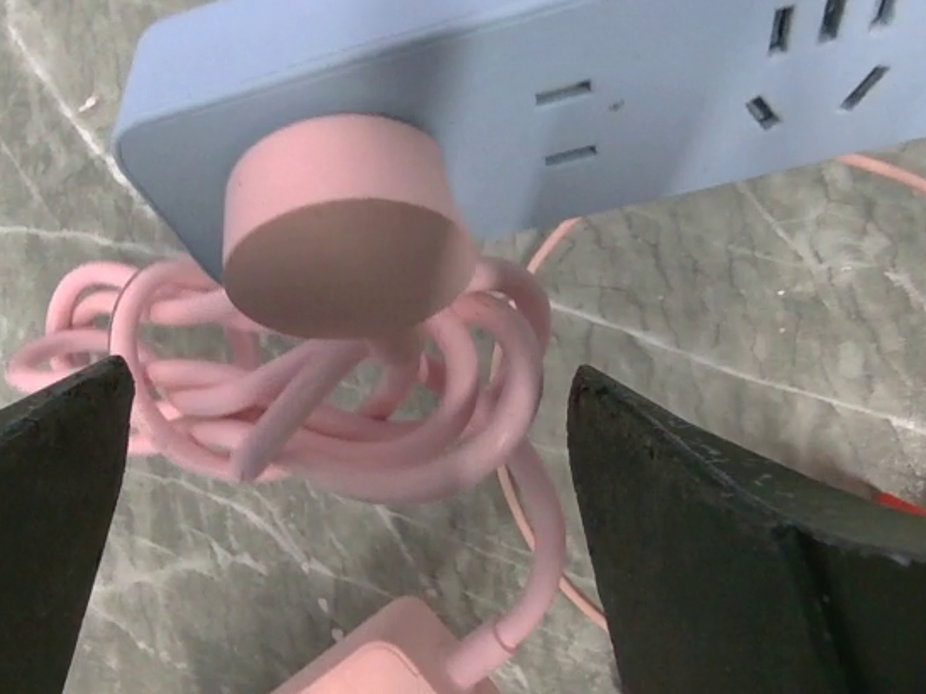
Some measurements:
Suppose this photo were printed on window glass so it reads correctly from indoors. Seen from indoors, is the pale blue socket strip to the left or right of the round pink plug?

right

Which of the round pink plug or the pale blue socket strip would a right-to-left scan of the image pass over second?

the round pink plug

